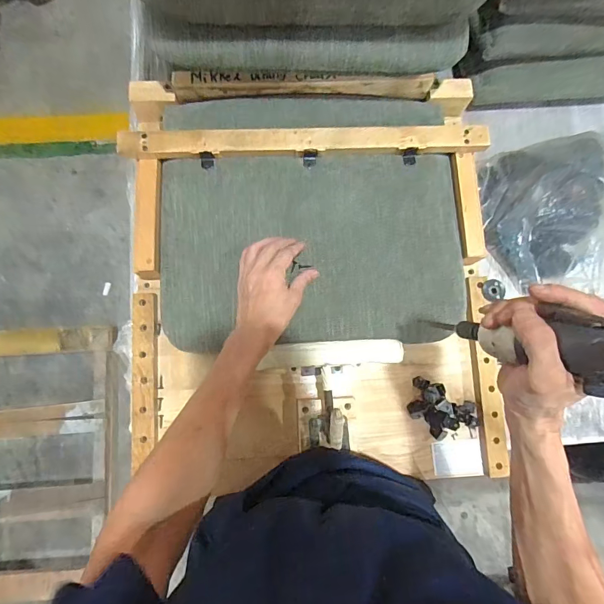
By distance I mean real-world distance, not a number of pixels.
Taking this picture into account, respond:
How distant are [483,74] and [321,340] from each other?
20.45 inches

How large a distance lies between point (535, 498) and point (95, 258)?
1.434 m

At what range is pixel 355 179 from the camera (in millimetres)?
580

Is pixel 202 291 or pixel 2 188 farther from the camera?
pixel 2 188

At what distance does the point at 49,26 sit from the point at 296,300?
1.770 meters

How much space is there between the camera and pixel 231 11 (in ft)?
1.548

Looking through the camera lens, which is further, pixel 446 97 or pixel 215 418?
pixel 446 97

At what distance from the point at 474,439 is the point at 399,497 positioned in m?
0.225

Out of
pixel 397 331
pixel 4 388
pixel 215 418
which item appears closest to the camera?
pixel 215 418

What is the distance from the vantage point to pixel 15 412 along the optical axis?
1.219 meters

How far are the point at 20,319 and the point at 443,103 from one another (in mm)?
1403

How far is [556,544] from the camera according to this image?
317 mm

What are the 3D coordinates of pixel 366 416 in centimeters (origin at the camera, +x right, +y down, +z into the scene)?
(9.8, 17.4, 60.0)

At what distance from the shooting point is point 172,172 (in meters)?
0.575

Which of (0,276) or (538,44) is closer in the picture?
(538,44)

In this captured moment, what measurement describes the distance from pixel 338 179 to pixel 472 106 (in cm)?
31.8

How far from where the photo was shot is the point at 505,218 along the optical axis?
644 mm

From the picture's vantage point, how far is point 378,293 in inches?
21.96

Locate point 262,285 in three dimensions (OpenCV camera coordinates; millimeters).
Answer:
(-49, -20, 494)

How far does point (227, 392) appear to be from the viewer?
426mm

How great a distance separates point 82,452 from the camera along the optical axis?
127.0cm

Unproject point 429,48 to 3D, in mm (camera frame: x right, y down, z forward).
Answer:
(170, -338, 526)

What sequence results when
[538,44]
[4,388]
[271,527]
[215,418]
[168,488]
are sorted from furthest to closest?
[4,388] → [538,44] → [215,418] → [168,488] → [271,527]
